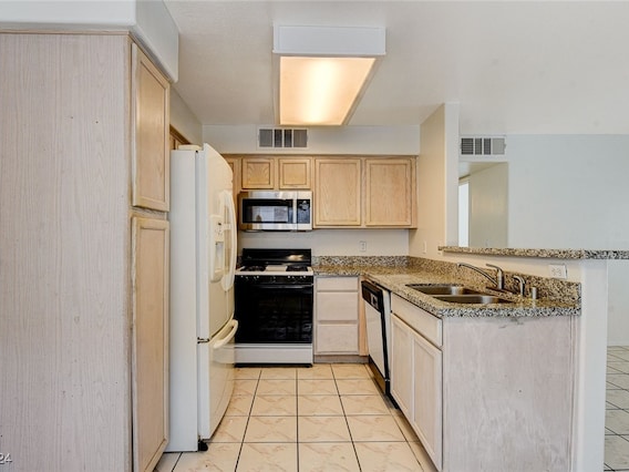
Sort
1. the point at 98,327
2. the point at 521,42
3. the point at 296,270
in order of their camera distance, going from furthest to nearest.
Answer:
the point at 296,270 → the point at 521,42 → the point at 98,327

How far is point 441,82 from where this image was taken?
279cm

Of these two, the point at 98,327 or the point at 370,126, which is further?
the point at 370,126

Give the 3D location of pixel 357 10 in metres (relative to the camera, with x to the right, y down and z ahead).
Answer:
(0.23, -1.21, 1.88)

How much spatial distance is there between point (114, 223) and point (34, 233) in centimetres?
34

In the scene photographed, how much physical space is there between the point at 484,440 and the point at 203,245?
177cm

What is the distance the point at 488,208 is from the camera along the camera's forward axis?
467 cm

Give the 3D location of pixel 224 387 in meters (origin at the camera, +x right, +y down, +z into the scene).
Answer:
(-0.62, 1.04, 2.39)

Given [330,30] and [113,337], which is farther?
[330,30]

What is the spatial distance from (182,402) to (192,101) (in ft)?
8.07

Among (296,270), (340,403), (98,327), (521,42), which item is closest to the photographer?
(98,327)

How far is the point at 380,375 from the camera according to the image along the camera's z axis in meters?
2.80

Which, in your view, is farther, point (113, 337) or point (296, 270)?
point (296, 270)

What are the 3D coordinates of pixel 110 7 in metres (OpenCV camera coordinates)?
(-0.88, -0.98, 1.47)

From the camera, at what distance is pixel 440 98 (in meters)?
3.11

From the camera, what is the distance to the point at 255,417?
2.45 m

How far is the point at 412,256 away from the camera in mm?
4050

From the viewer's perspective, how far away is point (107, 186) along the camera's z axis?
151 cm

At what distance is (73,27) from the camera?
1478 millimetres

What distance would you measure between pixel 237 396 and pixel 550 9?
323 cm

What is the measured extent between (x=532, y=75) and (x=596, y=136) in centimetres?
223

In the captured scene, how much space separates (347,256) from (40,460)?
3213mm

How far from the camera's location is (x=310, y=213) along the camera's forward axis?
3.75m
